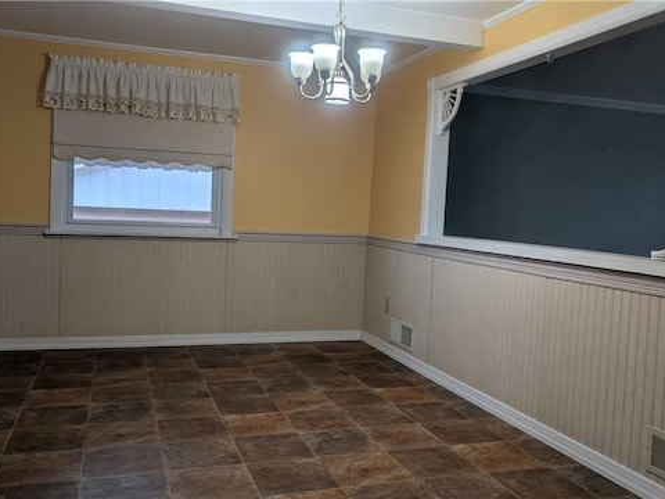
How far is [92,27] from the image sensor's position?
427 cm

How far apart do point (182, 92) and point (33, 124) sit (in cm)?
112

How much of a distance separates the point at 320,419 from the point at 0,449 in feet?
5.22

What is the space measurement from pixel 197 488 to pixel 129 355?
232 centimetres

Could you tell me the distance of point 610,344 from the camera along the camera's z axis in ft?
9.45

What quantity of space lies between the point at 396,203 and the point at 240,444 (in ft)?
8.36

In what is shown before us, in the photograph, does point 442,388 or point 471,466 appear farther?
point 442,388

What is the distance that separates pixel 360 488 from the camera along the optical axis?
2.66m

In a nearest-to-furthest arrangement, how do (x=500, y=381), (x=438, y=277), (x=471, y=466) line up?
(x=471, y=466)
(x=500, y=381)
(x=438, y=277)

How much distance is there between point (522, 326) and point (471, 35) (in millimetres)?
1803

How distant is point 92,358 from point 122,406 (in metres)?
1.15

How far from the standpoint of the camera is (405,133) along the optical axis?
16.0 ft

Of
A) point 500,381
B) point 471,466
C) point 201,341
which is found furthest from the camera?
point 201,341

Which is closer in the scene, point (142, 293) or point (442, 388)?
point (442, 388)

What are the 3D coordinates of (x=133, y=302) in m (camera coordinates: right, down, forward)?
(-1.58, 0.42, 4.93)

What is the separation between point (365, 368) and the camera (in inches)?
182

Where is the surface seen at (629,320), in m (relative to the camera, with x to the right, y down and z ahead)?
(1.31, 0.32, 2.77)

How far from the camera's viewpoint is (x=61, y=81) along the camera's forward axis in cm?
458

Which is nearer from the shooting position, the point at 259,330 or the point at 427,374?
the point at 427,374

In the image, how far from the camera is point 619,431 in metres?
2.83

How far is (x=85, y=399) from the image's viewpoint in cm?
363

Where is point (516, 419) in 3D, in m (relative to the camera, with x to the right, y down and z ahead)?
(1.03, 0.95, 3.51)

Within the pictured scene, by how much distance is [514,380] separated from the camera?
3.55 m
